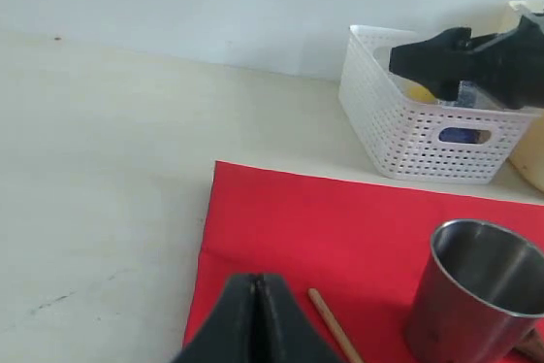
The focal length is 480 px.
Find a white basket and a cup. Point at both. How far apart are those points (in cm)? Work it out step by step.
White basket: pixel (399, 129), depth ≈ 45.9 cm
Cup: pixel (490, 284), depth ≈ 32.0 cm
Gap in the image plane ≈ 12.0 cm
Depth gap = 45.9 - 32.0 = 13.9 cm
Distance = sqrt(gap in the image plane^2 + depth gap^2) = sqrt(12.0^2 + 13.9^2) = 18.4 cm
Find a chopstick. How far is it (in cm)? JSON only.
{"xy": [349, 347], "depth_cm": 30.8}
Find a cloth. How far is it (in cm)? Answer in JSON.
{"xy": [345, 239], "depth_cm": 38.9}
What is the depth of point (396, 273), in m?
0.373
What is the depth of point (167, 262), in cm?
35.4
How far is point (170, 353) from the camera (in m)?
0.295
